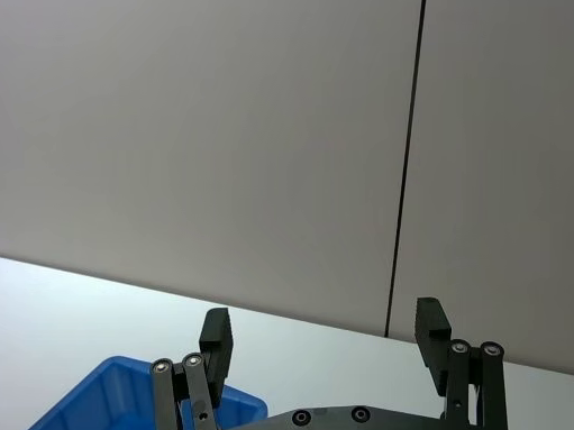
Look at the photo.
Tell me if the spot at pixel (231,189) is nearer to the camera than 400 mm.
No
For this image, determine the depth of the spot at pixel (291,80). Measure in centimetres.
50.0 cm
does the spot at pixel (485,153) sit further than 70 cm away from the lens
No
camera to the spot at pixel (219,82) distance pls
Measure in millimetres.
528 mm
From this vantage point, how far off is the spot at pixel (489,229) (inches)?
19.4 in
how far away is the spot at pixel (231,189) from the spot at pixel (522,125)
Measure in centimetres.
34.8 cm
